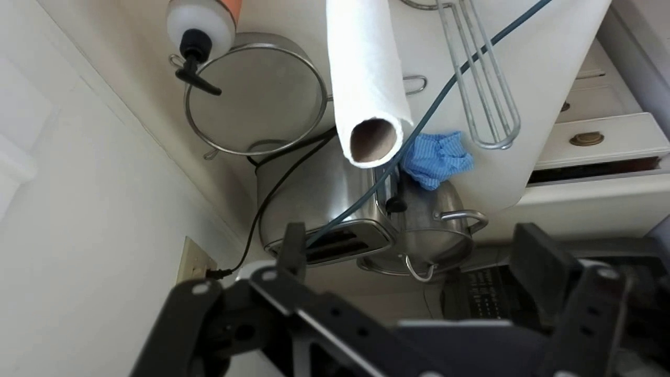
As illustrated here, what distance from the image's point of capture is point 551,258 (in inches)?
5.12

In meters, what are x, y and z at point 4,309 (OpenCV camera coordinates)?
(-0.286, 0.102, 0.330)

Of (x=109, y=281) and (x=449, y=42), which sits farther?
(x=449, y=42)

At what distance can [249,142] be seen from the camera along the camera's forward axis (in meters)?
0.69

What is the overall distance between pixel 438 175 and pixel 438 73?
19.8cm

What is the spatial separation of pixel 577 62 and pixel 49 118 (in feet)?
2.26

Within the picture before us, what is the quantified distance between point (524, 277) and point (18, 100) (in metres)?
0.44

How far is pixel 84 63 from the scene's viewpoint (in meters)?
0.44

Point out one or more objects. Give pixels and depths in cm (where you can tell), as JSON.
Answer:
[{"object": "strainer", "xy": [256, 99], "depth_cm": 60.1}, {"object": "wire holder", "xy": [487, 89]}, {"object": "blue cloth", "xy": [437, 156], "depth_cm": 69.0}, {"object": "roll", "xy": [367, 68], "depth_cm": 28.0}, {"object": "cable", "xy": [430, 113]}, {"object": "toaster", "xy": [320, 199], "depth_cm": 61.8}]

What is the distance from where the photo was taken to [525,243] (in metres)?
0.15

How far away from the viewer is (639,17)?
107.0cm

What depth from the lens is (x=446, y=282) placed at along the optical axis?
117.8 centimetres

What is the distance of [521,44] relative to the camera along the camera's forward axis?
0.54m

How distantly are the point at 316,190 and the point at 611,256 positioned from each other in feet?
2.96

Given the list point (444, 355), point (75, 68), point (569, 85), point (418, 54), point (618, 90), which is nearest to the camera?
point (444, 355)

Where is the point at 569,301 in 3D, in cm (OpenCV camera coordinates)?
(5.8, 2.7, 9.6)

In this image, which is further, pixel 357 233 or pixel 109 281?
pixel 357 233

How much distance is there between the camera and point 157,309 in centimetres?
53.5
